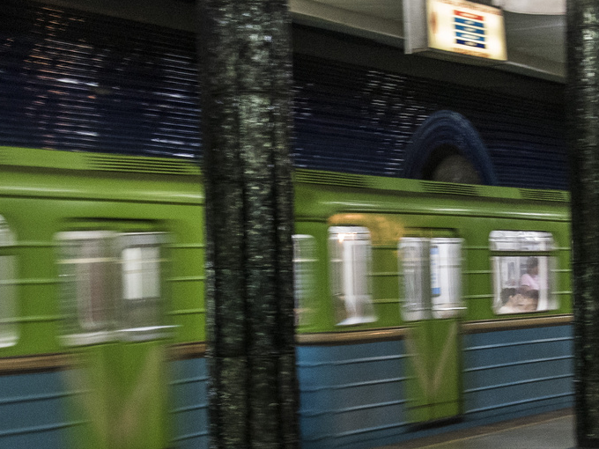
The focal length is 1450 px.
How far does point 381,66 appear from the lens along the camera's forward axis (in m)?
18.9

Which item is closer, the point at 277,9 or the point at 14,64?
the point at 277,9

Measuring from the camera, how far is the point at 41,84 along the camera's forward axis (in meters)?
13.7

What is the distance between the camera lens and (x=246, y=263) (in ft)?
26.6

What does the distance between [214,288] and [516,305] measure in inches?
272

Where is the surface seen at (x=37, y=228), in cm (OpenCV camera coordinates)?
(-164, 3, 908)

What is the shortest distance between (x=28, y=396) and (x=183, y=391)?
1.53 m

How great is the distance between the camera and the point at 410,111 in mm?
19636

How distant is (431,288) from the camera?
42.9 feet

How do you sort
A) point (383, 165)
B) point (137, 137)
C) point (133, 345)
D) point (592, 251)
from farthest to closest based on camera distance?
point (383, 165)
point (137, 137)
point (592, 251)
point (133, 345)

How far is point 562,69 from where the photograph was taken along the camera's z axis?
19206mm

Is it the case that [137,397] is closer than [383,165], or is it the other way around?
[137,397]

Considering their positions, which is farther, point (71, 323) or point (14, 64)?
point (14, 64)

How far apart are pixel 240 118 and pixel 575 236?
16.6 feet

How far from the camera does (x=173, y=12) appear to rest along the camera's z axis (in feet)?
50.1

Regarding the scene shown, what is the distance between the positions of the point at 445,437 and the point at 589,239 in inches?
88.8

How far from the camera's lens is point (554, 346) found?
15.3 meters

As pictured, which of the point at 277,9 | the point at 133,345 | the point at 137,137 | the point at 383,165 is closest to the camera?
the point at 277,9

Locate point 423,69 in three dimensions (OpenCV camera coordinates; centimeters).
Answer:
(169, -212, 1985)

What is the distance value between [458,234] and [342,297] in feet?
6.81

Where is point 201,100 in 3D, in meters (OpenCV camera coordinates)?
(-0.55, -0.69, 8.09)

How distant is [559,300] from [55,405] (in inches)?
299

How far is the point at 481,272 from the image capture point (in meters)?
13.8
